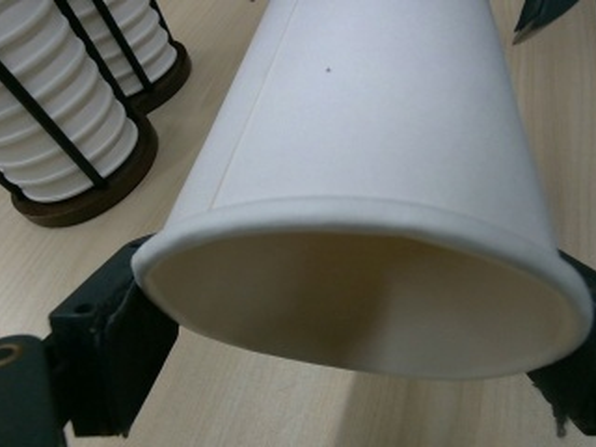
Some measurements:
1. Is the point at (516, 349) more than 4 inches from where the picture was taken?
No
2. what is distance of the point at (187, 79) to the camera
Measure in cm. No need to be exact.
I'd estimate 33 centimetres.
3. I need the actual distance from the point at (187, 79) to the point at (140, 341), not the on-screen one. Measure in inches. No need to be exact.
Just about 12 inches.
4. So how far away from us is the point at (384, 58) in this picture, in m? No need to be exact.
Its depth is about 0.06 metres.
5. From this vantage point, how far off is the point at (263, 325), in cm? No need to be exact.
It's about 10 centimetres away.
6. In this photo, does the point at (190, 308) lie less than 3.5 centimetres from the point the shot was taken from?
No
